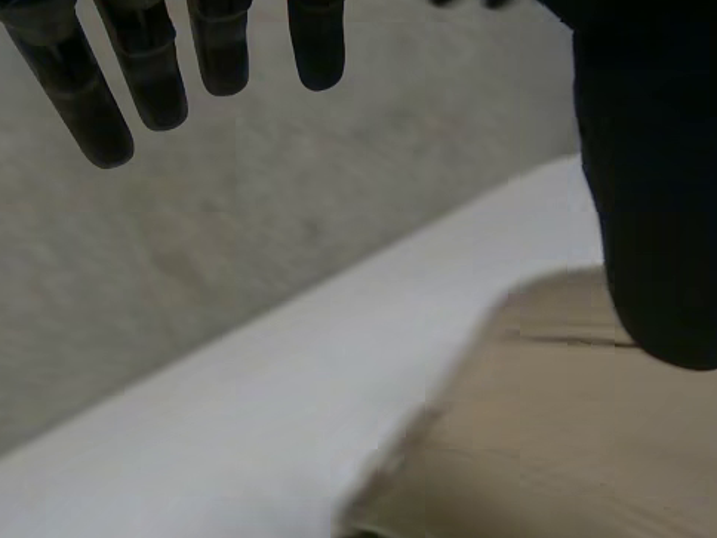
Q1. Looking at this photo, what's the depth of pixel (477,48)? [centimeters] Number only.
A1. 88.7

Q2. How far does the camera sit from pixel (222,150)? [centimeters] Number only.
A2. 69.8

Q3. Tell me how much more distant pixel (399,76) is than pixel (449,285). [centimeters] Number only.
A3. 21.0

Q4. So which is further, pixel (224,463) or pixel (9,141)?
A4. pixel (9,141)

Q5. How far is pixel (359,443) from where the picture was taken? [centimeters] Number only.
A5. 38.2

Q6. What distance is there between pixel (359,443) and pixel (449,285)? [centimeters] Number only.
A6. 26.6

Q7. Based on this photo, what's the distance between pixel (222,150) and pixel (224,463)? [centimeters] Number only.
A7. 40.9

